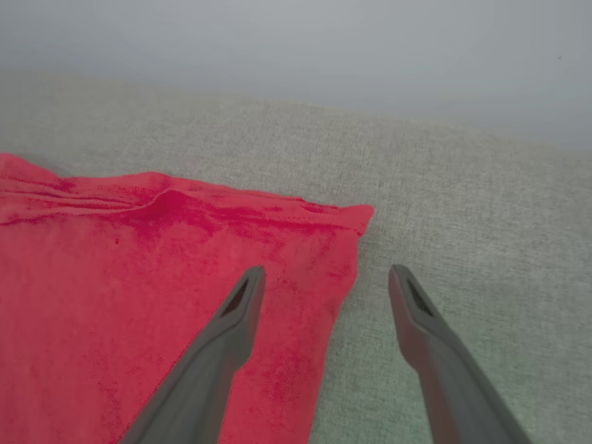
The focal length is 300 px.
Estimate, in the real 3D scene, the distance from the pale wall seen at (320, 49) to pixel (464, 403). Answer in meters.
0.340
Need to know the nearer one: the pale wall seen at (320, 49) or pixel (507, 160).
pixel (507, 160)
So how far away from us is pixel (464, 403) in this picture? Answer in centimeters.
5.9
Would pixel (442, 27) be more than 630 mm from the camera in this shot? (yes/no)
No
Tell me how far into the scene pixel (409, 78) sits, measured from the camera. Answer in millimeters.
321
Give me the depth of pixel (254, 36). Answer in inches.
12.8
